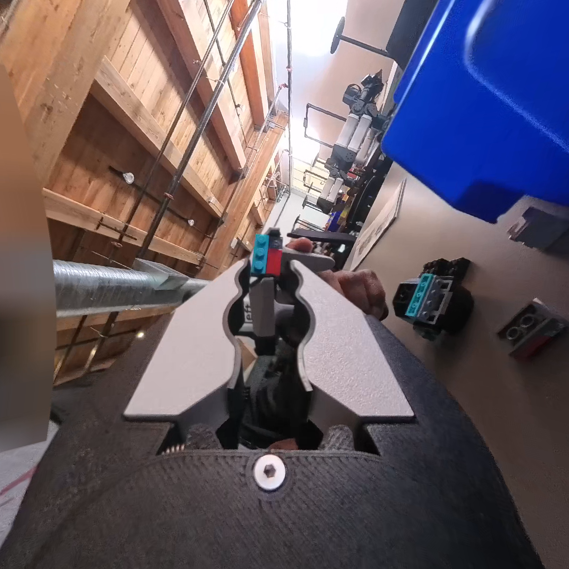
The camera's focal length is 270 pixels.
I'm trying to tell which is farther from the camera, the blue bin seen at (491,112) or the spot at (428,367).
the spot at (428,367)
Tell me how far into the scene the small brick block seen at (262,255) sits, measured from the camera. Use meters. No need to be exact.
0.15m
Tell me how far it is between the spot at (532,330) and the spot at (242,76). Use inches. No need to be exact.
235in
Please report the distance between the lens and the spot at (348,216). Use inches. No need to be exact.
77in
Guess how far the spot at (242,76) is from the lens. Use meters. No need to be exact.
4.75m
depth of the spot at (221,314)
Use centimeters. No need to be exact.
9cm
